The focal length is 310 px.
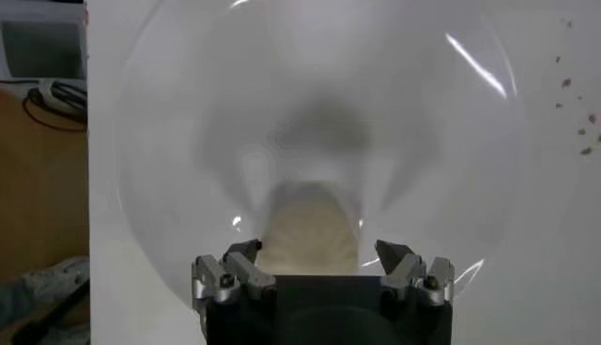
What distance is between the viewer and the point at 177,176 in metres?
0.251

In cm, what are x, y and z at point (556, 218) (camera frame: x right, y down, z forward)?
(23.3, 4.2, 28.1)

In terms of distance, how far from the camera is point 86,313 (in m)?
0.965

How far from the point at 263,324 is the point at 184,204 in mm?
153

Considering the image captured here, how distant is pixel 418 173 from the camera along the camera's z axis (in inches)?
10.53

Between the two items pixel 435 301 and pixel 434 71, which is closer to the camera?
pixel 435 301

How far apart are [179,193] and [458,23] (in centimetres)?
26.1

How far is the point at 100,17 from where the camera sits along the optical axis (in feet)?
0.794

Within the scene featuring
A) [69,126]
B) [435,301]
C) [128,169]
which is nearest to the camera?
[435,301]

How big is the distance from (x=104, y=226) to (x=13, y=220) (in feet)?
3.403

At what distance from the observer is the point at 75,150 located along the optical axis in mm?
952

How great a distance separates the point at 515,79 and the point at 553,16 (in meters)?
0.061

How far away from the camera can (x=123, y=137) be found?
0.231m

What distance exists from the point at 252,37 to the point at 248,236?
0.534 ft

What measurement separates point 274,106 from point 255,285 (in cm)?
15.3

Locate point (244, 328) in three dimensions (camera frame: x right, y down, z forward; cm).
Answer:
(-2.5, 6.5, 12.9)

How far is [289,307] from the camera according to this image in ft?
0.465

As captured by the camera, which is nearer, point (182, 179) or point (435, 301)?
point (435, 301)

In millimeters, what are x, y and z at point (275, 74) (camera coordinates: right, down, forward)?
(-23, -81, 250)

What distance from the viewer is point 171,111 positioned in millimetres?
241

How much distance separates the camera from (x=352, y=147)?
0.858 ft

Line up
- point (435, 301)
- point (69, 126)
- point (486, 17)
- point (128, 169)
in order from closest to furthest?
point (435, 301) → point (128, 169) → point (486, 17) → point (69, 126)

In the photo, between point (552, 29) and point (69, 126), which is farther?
point (69, 126)
